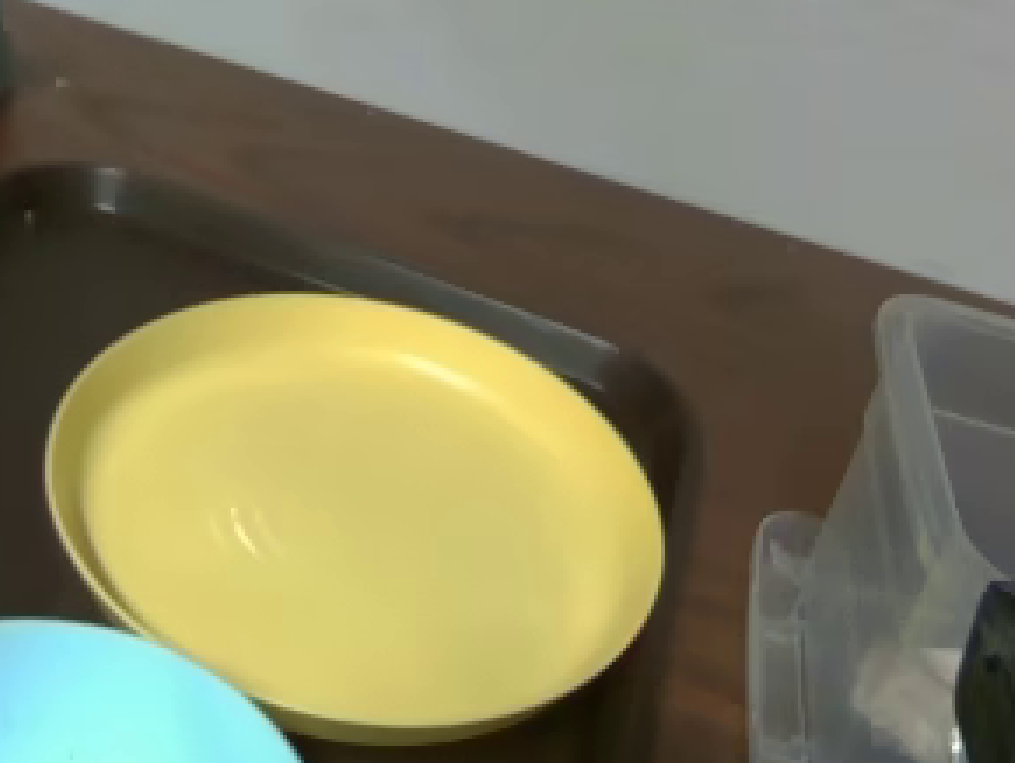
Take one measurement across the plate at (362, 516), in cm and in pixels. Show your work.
Actual span: about 18.0 cm
Edge pixels: (104, 353), (607, 664)
Span in pixels = sqrt((607 - 104)^2 + (664 - 353)^2) = 591 px
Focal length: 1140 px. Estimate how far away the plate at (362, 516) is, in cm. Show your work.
Depth = focal length * actual span / span in pixels = 1140 * 18.0 / 591 = 34.7 cm
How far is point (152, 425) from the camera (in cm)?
36.5
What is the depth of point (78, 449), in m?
0.341
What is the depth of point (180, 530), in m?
0.331
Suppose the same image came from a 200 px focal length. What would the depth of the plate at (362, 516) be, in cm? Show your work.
Depth = focal length * actual span / span in pixels = 200 * 18.0 / 591 = 6.1 cm
